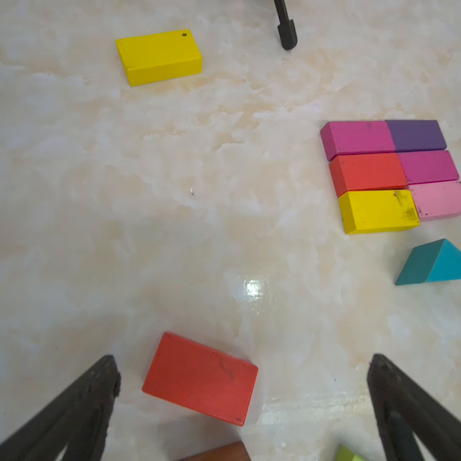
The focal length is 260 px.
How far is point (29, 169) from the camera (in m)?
0.17
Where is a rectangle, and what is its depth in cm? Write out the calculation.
Location: (196, 377)
Endpoints: (152, 360), (250, 397)
Span in pixels = sqrt((250 - 152)^2 + (397 - 360)^2) = 105 px
Actual span ≈ 5.9 cm
Distance from the camera = focal length * actual span / span in pixels = 260 * 5.9 / 105 = 14.6 cm
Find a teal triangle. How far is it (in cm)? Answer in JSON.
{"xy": [454, 266], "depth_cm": 18.6}
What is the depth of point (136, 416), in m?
0.15
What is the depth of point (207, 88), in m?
0.22
